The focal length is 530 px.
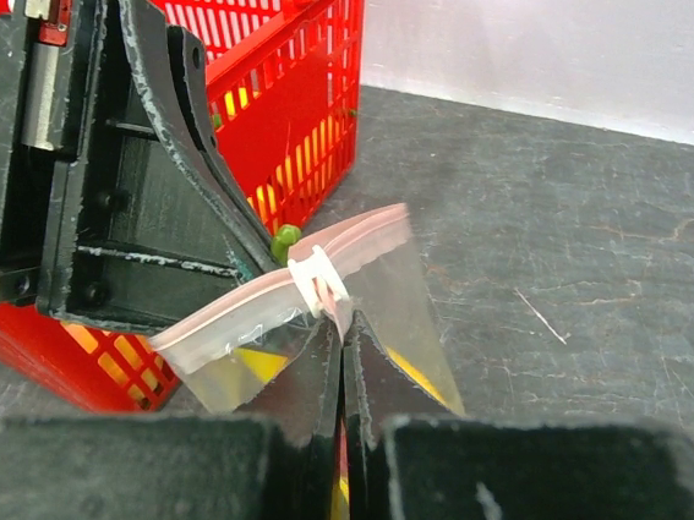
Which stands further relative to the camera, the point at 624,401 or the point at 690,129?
the point at 690,129

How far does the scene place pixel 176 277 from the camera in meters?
0.172

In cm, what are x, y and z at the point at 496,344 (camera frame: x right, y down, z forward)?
(12.6, 7.1, 44.6)

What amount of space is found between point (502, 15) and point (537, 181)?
21.7cm

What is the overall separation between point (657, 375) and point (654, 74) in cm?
37.3

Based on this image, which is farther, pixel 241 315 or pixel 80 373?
pixel 80 373

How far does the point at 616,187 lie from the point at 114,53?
54.9 centimetres

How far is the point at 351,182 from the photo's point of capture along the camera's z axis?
1.996ft

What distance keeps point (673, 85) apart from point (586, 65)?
0.097 meters

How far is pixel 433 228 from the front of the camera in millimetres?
548

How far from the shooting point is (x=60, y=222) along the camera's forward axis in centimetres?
15.6

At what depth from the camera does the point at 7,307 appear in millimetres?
257

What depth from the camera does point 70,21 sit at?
0.143m

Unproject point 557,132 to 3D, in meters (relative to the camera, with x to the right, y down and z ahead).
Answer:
(0.257, -0.156, 0.644)

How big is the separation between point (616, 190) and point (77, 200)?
0.556m

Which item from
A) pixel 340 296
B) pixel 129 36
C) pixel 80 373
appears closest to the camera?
pixel 340 296

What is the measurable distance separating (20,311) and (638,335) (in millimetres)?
446

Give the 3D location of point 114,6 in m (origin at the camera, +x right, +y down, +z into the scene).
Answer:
(-0.066, -0.072, 0.149)

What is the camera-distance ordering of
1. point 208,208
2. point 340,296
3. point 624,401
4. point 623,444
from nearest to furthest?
point 623,444 < point 340,296 < point 208,208 < point 624,401

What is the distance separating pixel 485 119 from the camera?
676mm

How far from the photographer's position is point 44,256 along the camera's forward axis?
15.7 cm

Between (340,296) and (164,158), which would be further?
(164,158)

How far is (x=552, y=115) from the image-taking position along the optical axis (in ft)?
2.215
